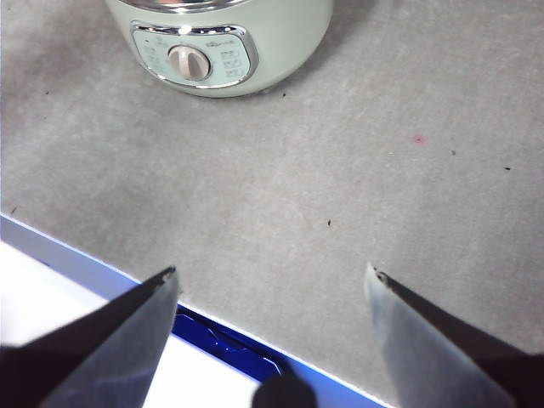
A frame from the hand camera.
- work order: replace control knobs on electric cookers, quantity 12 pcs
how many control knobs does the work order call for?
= the work order calls for 12 pcs.
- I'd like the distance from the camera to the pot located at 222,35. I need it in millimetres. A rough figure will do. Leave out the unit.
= 341
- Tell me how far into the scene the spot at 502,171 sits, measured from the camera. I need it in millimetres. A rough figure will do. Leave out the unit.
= 382
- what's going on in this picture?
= a gripper is held over a speckled grey surface, with a pale rounded appliance with a dial partly in view at the top.
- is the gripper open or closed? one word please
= open
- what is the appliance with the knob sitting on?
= a grey surface
